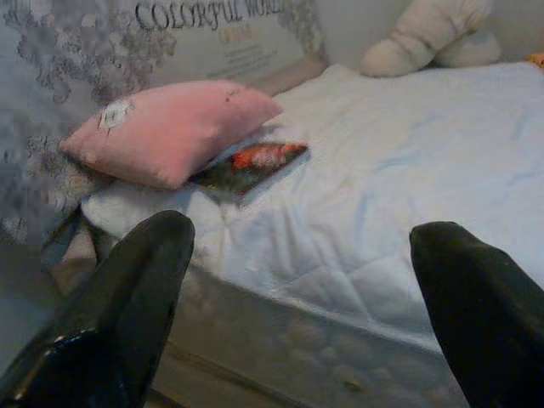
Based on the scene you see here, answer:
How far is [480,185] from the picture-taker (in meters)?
0.471

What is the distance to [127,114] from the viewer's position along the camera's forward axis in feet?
2.104

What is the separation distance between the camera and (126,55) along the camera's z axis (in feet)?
2.548

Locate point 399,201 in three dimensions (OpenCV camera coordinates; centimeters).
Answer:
(16.6, -0.6, 46.5)

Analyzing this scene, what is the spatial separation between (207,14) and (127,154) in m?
0.592

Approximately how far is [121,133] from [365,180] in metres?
0.428

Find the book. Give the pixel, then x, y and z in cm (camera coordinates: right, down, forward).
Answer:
[247,166], at (-5.0, -7.3, 63.4)

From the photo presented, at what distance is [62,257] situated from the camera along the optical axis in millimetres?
661

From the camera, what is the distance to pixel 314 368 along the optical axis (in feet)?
1.476

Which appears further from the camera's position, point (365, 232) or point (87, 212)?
point (87, 212)

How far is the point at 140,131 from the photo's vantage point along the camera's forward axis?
1.989 feet

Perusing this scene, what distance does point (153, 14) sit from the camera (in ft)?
2.733

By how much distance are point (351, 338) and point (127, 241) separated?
368mm

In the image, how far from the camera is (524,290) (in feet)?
0.213

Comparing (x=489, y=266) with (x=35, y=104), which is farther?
(x=35, y=104)

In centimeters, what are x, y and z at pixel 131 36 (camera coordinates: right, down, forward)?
(-32.7, -38.5, 78.6)

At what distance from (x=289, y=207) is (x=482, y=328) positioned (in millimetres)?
441

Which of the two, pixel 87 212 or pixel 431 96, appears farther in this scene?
pixel 431 96
